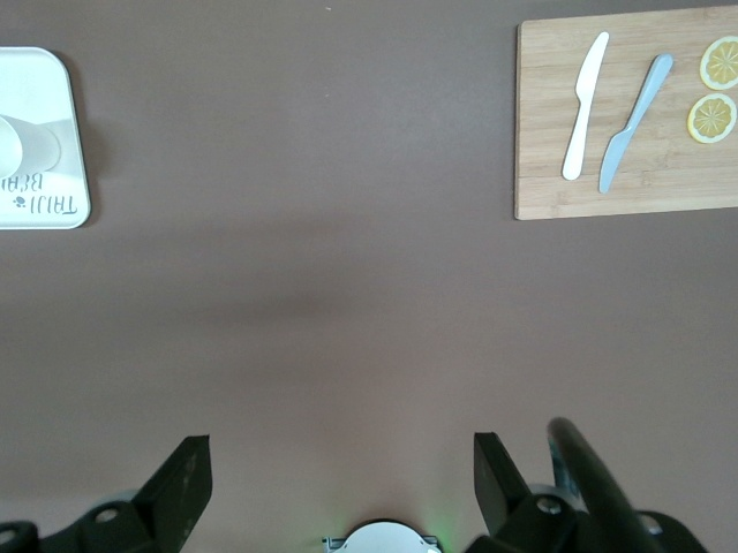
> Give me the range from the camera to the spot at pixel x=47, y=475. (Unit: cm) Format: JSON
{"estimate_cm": 69.6}
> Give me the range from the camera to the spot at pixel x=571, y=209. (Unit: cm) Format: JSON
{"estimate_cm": 58.7}
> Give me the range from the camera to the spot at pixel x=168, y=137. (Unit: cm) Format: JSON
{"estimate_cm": 57.2}
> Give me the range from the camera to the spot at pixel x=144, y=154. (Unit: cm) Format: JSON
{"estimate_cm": 57.7}
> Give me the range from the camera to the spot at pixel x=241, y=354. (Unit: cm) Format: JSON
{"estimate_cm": 64.7}
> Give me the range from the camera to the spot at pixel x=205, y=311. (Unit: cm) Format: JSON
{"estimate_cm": 63.0}
